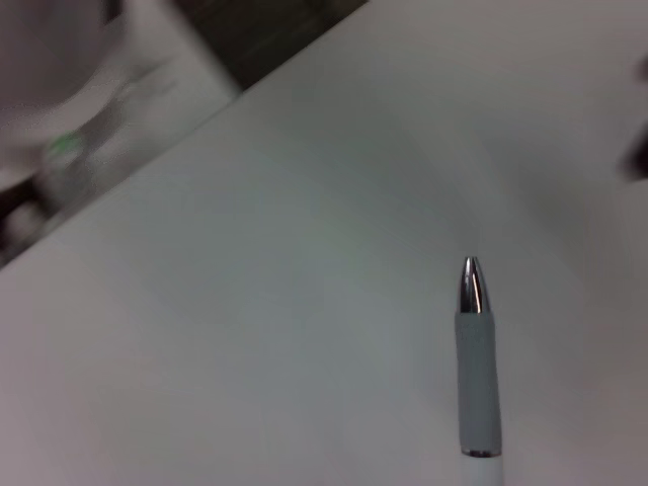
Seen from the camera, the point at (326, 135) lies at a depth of 0.311 m.
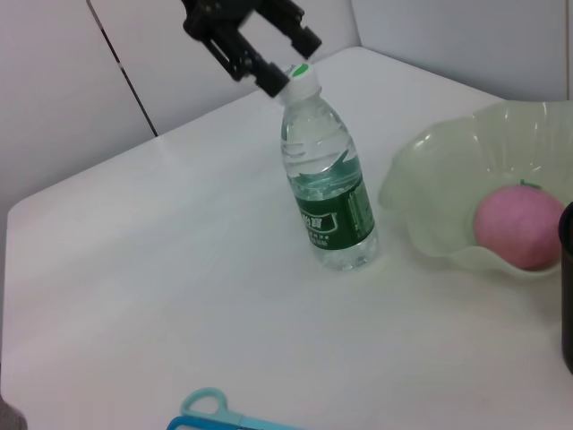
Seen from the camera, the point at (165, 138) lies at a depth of 0.821 m.
